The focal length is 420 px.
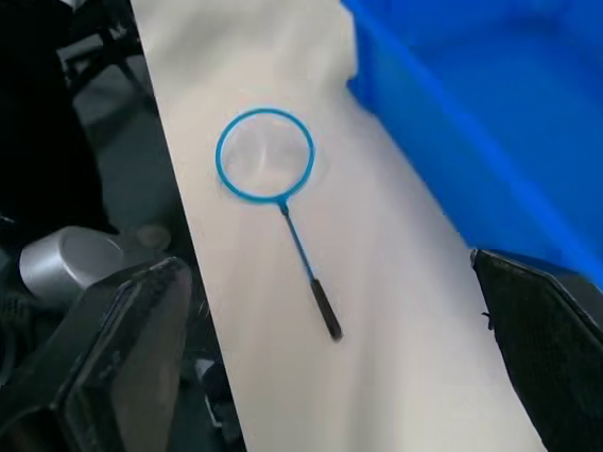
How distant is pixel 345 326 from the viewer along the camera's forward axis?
0.760ft

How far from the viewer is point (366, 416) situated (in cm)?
20.5

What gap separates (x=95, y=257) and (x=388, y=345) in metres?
0.273

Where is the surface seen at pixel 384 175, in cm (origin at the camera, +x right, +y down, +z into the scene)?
(5.8, -3.5, 28.7)

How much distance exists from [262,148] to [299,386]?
0.179m

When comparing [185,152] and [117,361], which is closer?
[117,361]

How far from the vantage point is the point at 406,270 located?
0.804 ft

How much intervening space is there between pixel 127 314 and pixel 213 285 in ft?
0.633

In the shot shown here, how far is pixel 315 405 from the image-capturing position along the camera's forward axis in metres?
0.210

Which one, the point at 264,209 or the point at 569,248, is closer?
the point at 569,248

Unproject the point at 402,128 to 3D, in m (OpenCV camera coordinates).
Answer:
(0.071, -0.068, 0.292)

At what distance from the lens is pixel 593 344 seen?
0.198 ft

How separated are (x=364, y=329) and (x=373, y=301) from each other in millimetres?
17

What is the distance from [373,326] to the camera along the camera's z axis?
0.229 metres

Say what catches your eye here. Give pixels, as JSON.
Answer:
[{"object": "tub", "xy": [519, 106]}, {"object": "net", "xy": [266, 152]}]

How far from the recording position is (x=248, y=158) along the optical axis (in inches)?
12.37

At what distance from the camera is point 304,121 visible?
329mm

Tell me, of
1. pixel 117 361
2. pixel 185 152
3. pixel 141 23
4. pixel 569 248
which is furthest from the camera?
pixel 141 23
